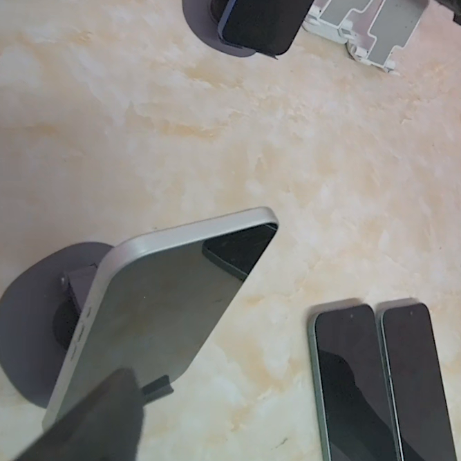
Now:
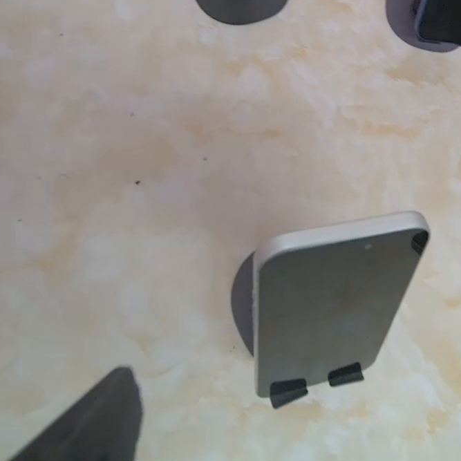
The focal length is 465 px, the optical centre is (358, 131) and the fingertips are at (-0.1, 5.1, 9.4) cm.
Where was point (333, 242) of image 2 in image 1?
[189, 242]
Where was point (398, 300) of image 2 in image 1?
[230, 298]
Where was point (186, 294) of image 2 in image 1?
out of view
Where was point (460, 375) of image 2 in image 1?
[260, 368]
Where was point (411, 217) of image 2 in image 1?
[262, 212]
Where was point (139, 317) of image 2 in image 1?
out of view
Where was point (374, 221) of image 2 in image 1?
[226, 219]
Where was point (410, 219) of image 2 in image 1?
[262, 214]
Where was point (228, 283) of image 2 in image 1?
out of view
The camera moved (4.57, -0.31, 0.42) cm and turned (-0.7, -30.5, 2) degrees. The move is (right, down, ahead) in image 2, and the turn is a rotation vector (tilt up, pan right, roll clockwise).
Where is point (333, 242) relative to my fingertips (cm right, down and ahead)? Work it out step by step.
Same point in image 1: (189, 242)
Lens distortion: small
Without the rotation = (189, 242) rotated by (0.7, 30.5, -2) degrees = (448, 233)
Shift in x = 448 - 333 = 115 px
Pixels from centre = 448 - 358 = 90 px
Depth = (focal length · move right - pixels from centre · move ahead) / shift = (465 · 4.57 - 90 · 0.42) / 115 = (2125.05 - 37.8) / 115 = 2087.25 / 115 = 18.1 cm
Right of the camera ≈ -1.0 cm
Down from the camera ≈ 4.1 cm
Offset = (right, down, depth) - fingertips = (-1.0, 4.1, 18.1) - (-0.1, 5.1, 9.4) = (-0.9, -1.0, 8.7) cm
Between the fingers? no
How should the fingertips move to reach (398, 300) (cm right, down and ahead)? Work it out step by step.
Same point in image 1: (230, 298)
Lens distortion: small
Without the rotation = (230, 298) rotated by (0.7, 30.5, -2) degrees = (489, 292)
Shift in x = 489 - 398 = 91 px
Pixels from centre = 489 - 358 = 131 px
Depth = (focal length · move right - pixels from centre · move ahead) / shift = (465 · 4.57 - 131 · 0.42) / 91 = (2125.05 - 55.02) / 91 = 2070.03 / 91 = 22.7 cm
Right of the camera ≈ 2.0 cm
Down from the camera ≈ 7.7 cm
Offset = (right, down, depth) - fingertips = (2.0, 7.7, 22.7) - (-0.1, 5.1, 9.4) = (2.1, 2.6, 13.3) cm
Between the fingers? no
